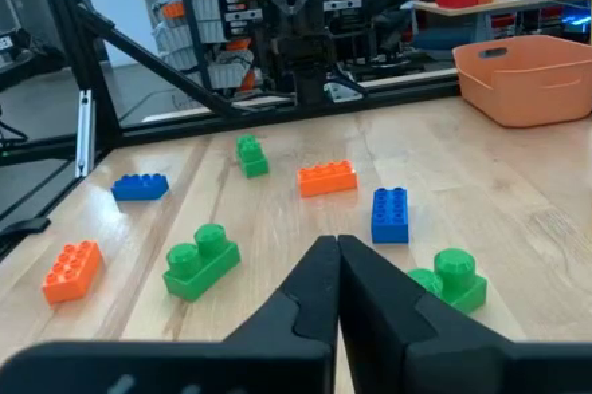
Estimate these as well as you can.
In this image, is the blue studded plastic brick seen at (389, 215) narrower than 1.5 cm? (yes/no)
No
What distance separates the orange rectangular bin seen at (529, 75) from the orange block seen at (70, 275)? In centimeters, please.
Around 54 cm
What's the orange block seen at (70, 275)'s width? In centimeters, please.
Around 4 cm
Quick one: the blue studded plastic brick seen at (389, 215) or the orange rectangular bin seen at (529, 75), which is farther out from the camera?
The orange rectangular bin
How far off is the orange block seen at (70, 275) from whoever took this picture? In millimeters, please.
Around 379 mm
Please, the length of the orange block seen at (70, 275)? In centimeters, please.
Around 6 cm
